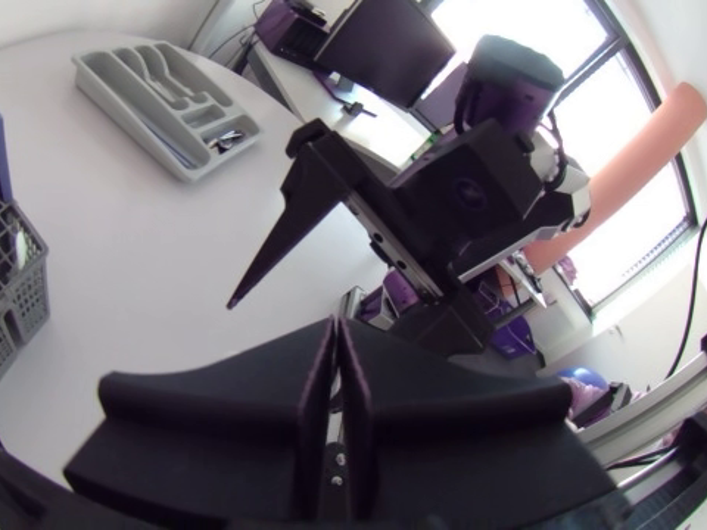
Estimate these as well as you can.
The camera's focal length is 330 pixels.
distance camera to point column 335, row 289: 0.578 metres
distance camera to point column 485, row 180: 0.134 metres
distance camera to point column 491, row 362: 2.426 metres
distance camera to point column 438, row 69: 1.426 metres
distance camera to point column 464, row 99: 0.169 metres
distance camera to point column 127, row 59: 0.463 metres
